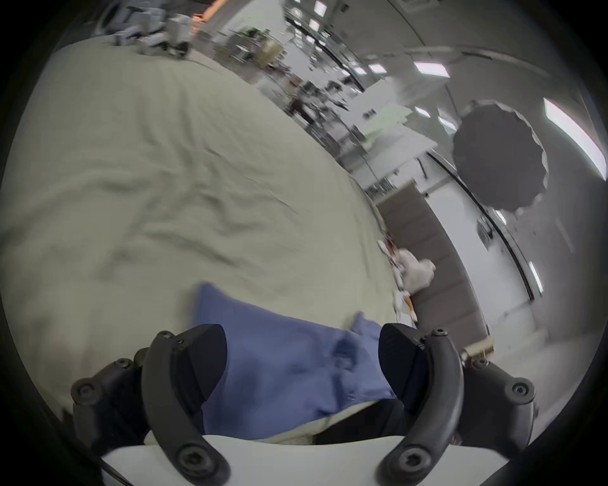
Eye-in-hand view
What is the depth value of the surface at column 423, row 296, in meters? Maybe 0.800 m.
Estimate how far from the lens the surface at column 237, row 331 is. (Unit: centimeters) It's 15.9 cm away.
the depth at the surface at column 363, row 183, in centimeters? Roughly 303.9 cm from the viewpoint.
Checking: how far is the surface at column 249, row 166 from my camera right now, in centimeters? 32.0 cm.
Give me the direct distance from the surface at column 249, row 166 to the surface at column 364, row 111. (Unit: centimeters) Looks like 595.4 cm.
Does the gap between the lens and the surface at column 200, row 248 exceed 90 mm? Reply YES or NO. YES
